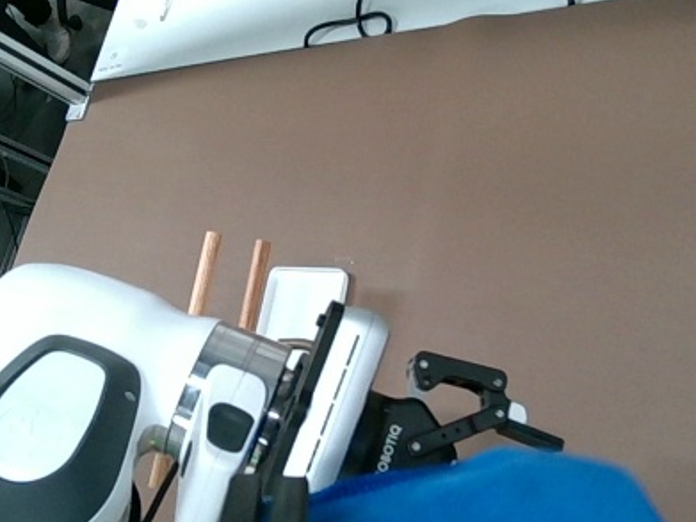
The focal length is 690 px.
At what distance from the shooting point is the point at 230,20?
39.91 inches

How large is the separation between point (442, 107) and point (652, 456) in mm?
395

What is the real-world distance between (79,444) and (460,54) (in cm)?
58.3

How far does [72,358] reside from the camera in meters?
0.328

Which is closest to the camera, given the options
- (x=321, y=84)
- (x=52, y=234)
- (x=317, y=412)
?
(x=317, y=412)

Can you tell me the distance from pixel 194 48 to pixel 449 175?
0.538 metres

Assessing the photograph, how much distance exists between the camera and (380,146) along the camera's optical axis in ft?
2.505

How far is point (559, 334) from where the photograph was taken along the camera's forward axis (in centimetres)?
58.3

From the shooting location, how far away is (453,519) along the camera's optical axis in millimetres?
164

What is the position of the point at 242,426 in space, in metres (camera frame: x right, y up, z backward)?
(-0.052, -0.082, -0.338)

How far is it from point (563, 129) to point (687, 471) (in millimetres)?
309

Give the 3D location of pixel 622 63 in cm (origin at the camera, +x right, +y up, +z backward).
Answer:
(24.5, 17.7, -62.6)

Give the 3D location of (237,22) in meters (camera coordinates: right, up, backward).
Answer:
(-0.162, 0.348, -1.000)

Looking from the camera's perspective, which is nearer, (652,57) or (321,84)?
(652,57)

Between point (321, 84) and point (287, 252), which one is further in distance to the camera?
point (321, 84)

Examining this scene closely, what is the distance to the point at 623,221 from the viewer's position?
0.581m

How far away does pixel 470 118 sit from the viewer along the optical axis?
0.704 m

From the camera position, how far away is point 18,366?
0.324m

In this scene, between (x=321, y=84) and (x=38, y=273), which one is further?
(x=321, y=84)

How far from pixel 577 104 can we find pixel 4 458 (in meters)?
0.550

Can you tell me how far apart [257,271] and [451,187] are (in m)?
0.210

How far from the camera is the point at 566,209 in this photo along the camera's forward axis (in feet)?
2.016

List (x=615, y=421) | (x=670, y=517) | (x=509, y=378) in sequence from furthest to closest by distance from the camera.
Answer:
(x=509, y=378)
(x=615, y=421)
(x=670, y=517)
